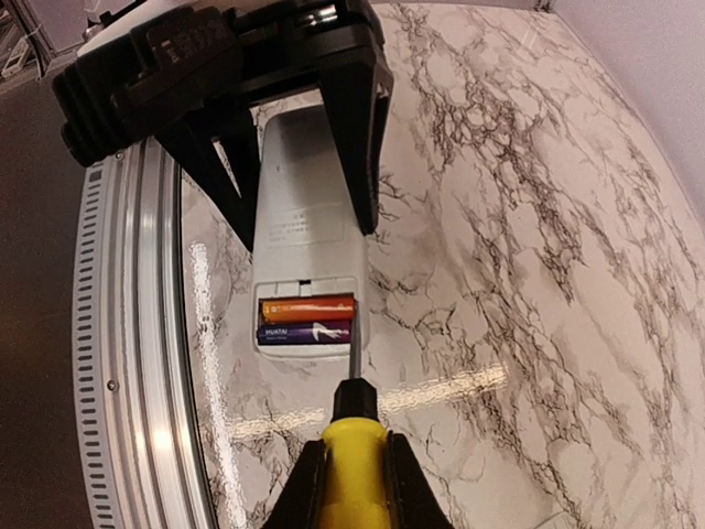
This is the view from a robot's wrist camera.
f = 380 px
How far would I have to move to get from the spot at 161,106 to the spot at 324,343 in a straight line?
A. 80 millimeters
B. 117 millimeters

B

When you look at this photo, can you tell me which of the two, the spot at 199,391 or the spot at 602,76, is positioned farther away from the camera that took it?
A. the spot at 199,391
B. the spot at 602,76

B

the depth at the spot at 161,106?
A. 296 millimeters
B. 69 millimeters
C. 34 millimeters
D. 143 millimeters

B

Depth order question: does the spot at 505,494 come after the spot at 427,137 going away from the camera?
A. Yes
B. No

B

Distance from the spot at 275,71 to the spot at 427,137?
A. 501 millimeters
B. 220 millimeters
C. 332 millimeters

C

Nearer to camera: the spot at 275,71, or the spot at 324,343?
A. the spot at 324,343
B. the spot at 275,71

B

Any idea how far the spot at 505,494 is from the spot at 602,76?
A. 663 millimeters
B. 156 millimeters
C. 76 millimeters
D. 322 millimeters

A

